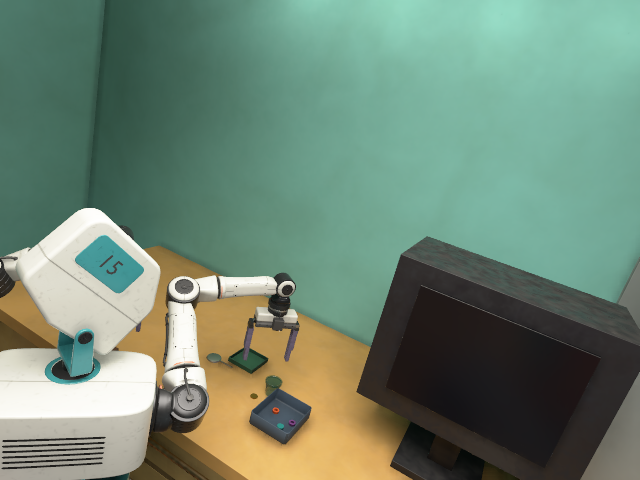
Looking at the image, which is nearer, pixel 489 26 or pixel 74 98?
pixel 489 26

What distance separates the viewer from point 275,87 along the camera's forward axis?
199.0 cm

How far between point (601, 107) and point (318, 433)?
4.692 ft

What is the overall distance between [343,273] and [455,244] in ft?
1.708

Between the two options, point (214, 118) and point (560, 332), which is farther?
point (214, 118)

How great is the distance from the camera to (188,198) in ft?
7.659

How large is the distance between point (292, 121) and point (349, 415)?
49.83 inches

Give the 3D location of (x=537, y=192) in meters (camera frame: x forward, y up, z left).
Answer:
(1.583, 0.174, -0.794)

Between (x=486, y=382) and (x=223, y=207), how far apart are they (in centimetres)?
153.8

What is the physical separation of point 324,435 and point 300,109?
1.342 metres

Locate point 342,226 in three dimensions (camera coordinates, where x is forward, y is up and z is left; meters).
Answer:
(1.955, 0.061, -0.101)

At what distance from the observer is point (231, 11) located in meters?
2.026

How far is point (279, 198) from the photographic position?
2.079 metres

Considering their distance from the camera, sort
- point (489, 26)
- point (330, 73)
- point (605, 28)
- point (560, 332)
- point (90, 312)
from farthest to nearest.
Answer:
point (330, 73), point (489, 26), point (605, 28), point (560, 332), point (90, 312)

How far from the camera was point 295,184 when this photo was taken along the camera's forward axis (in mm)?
2027

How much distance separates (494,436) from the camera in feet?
3.824

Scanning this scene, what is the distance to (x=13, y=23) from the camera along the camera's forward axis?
203.0 centimetres

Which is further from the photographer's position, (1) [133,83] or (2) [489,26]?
(1) [133,83]

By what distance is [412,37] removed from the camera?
1687 mm

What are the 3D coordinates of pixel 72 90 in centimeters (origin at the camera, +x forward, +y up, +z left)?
(238.2, 82.2, 136.0)

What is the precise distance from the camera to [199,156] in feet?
7.393

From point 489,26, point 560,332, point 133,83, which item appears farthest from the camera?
point 133,83

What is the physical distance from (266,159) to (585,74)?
131.6 centimetres
